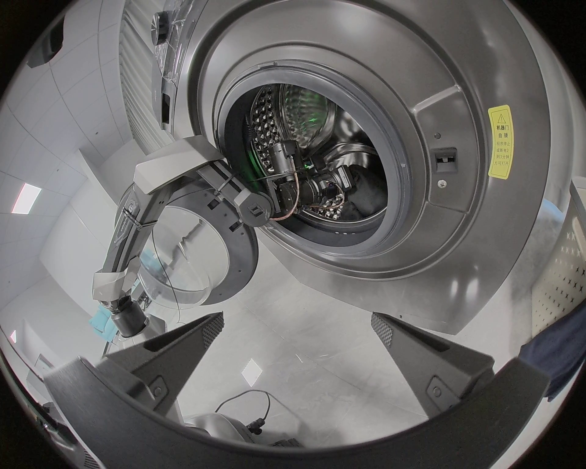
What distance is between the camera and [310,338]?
19.38 inches

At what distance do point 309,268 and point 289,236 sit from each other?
0.136 metres

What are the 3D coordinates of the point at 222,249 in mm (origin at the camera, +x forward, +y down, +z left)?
(406, 40, 192)

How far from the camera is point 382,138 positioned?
109 millimetres

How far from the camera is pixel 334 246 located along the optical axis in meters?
0.301

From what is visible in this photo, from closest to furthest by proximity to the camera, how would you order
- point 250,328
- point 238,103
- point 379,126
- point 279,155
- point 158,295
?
point 379,126, point 238,103, point 279,155, point 158,295, point 250,328

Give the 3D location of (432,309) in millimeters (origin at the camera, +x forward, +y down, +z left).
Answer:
(232, 150, -276)

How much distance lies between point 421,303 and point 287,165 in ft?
1.161

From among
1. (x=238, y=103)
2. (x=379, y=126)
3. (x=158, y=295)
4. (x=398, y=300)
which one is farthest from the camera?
(x=158, y=295)

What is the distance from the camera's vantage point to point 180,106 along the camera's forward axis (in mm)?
202

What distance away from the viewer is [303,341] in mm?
496

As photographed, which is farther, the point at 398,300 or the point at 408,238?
the point at 398,300

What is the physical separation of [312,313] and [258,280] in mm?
420

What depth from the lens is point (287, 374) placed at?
42.7 cm

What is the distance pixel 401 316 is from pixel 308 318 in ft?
1.086

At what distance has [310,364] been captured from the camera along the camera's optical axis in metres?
0.423

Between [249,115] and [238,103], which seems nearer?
[238,103]

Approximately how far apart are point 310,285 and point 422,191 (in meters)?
0.548

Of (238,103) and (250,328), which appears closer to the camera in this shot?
(238,103)

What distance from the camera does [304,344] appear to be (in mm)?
484

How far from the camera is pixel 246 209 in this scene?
0.234 metres

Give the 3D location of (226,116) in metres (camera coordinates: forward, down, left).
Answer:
(0.183, -0.167, 0.094)

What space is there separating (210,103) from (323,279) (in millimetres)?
487
